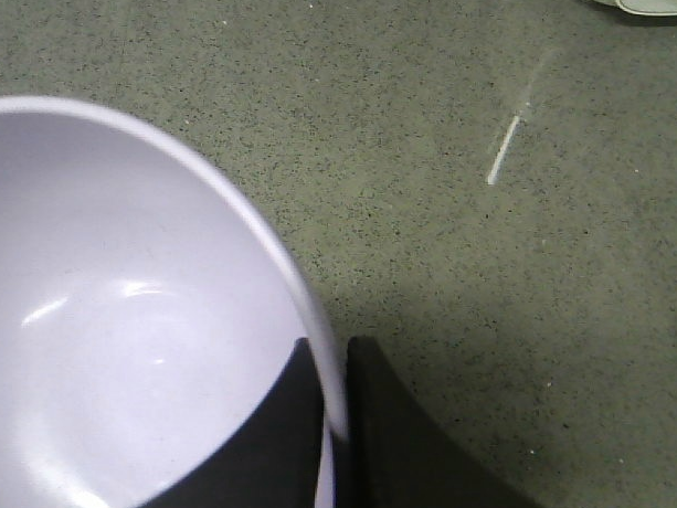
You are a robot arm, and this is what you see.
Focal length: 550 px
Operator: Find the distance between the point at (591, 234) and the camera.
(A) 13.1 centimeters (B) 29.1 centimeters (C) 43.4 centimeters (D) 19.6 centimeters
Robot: (C) 43.4 centimeters
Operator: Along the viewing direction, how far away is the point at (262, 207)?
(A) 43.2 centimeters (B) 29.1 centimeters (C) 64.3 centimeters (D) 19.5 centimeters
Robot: (A) 43.2 centimeters
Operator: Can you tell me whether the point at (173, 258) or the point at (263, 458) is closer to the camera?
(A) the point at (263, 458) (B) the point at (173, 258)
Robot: (A) the point at (263, 458)
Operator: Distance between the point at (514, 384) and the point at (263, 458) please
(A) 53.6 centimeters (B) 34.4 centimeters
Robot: (B) 34.4 centimeters
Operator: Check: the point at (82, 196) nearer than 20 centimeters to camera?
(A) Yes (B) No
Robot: (A) Yes
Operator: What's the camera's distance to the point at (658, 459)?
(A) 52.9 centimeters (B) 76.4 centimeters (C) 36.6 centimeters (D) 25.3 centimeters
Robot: (C) 36.6 centimeters
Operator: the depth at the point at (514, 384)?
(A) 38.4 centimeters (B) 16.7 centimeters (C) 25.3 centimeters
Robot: (A) 38.4 centimeters
